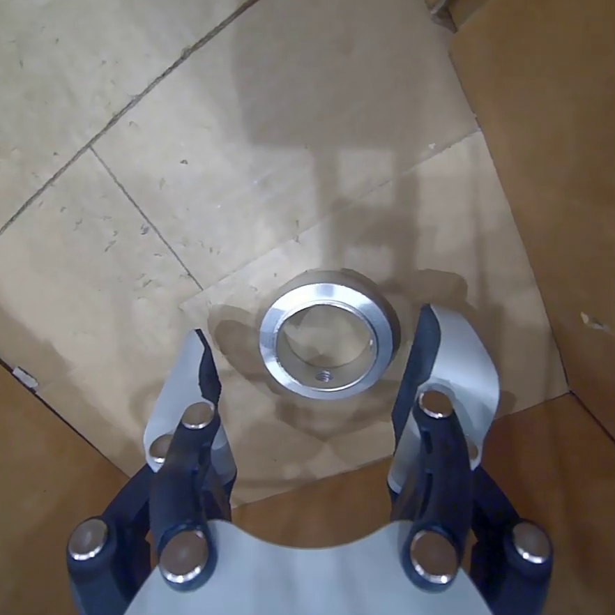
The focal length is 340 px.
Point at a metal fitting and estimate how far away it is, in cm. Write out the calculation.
Location: (342, 289)
Edges: (259, 335), (399, 335)
Apparent size = 399 - 259 = 140 px
Real size ≈ 5.4 cm
Distance from the camera = focal length · real size / apparent size = 340 · 5.4 / 140 = 13.1 cm
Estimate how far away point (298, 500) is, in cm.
17.3
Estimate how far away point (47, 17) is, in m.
0.094
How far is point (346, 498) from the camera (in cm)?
16.1
